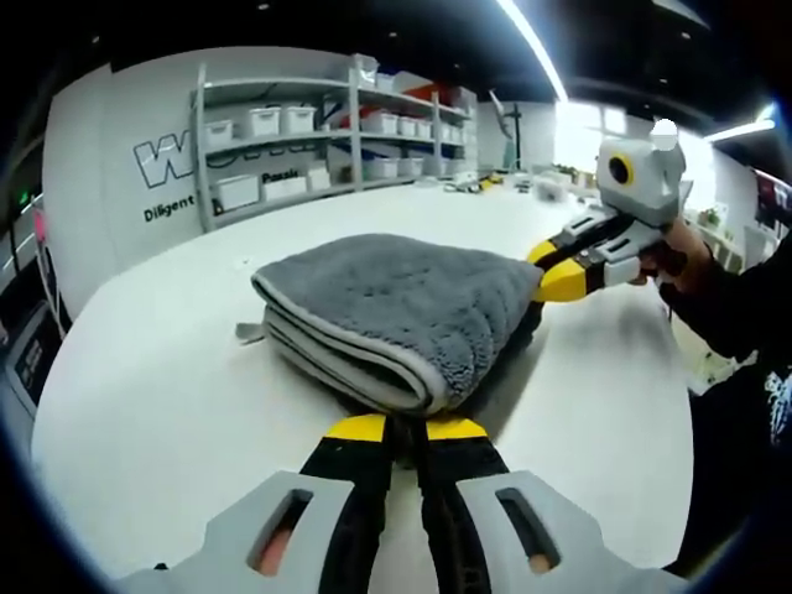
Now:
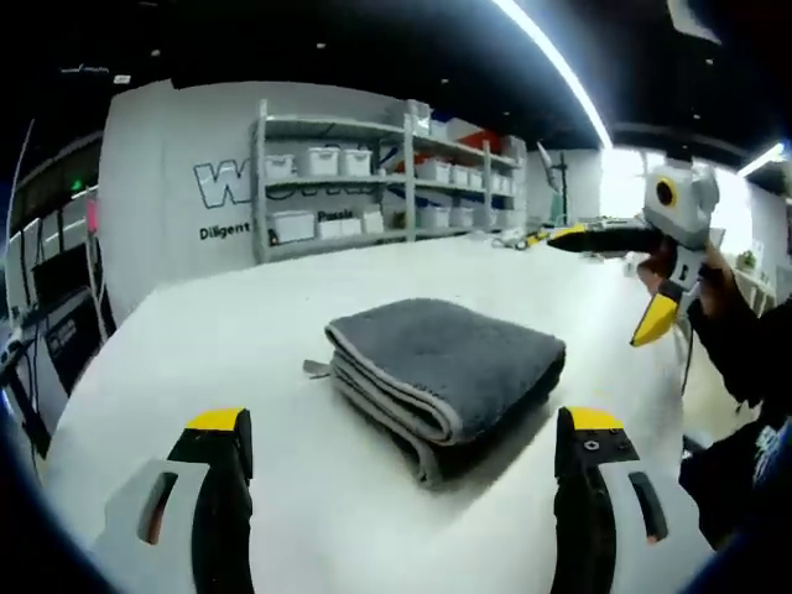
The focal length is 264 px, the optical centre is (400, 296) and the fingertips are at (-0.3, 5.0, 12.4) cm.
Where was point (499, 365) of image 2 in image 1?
[472, 300]
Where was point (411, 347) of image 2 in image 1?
[354, 287]
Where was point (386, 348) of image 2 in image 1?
[323, 292]
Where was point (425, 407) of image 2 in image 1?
[383, 362]
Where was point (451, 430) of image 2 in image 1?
[429, 392]
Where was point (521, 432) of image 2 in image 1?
[505, 384]
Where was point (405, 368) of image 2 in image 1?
[349, 313]
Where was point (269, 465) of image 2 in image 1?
[205, 459]
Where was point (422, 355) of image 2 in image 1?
[371, 297]
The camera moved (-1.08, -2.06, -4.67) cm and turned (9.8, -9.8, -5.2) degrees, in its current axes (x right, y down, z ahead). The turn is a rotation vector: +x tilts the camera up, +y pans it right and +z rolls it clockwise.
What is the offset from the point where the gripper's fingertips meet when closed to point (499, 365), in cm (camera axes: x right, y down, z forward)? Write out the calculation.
In image 1: (472, 300)
Lens distortion: too large to triangulate
Depth by eye ≈ 18.0 cm
Right of the camera ≈ 7.3 cm
Down from the camera ≈ 5.1 cm
Offset = (right, down, depth) − fingertips = (7.3, 5.1, 18.0) − (-0.3, 5.0, 12.4) = (7.6, 0.1, 5.6) cm
Between the fingers? no
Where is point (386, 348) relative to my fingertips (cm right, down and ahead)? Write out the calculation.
In image 1: (323, 292)
Lens distortion: too large to triangulate
Depth by eye ≈ 21.3 cm
Right of the camera = (x − centre x) × depth / focal length = (386 − 400) × 21.3 / 264 = -1.1 cm
Down from the camera = (y − centre y) × depth / focal length = (348 − 296) × 21.3 / 264 = 4.2 cm
Offset = (right, down, depth) − fingertips = (-1.1, 4.2, 21.3) − (-0.3, 5.0, 12.4) = (-0.8, -0.8, 8.9) cm
Between the fingers? no
